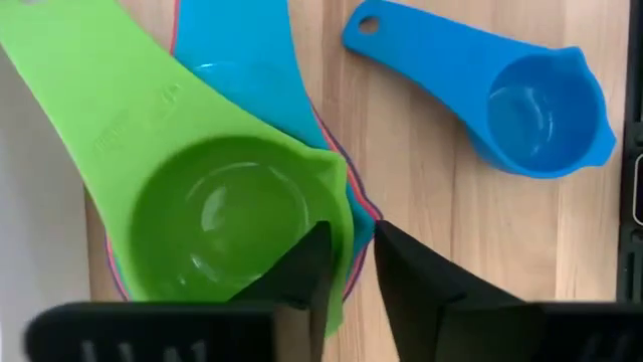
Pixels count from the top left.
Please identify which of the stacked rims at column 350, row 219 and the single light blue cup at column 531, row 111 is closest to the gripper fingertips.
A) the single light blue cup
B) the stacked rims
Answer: B)
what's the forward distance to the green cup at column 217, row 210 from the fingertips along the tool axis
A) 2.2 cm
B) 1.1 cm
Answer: B)
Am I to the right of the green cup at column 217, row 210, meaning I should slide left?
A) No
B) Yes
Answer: B)
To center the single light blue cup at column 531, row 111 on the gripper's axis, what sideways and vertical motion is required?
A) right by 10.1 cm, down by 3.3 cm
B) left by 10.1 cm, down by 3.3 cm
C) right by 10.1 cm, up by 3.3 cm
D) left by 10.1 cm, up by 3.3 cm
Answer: C)
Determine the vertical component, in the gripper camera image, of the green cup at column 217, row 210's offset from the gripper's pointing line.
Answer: up by 0.6 cm
